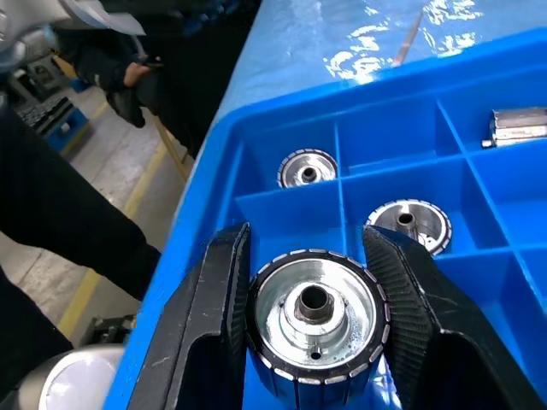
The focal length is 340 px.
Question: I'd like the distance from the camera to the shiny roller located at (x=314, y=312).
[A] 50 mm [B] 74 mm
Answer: [B]

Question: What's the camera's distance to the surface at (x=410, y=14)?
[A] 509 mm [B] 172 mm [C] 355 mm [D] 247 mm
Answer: [C]

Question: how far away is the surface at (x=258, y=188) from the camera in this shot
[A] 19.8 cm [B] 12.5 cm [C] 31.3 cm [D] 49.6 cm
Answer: [A]

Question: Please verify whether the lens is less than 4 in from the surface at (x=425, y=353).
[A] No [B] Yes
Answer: [B]

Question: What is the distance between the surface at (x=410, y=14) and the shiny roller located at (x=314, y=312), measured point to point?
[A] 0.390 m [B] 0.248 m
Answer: [A]

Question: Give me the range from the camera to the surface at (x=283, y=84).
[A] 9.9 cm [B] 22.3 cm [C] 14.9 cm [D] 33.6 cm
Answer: [D]

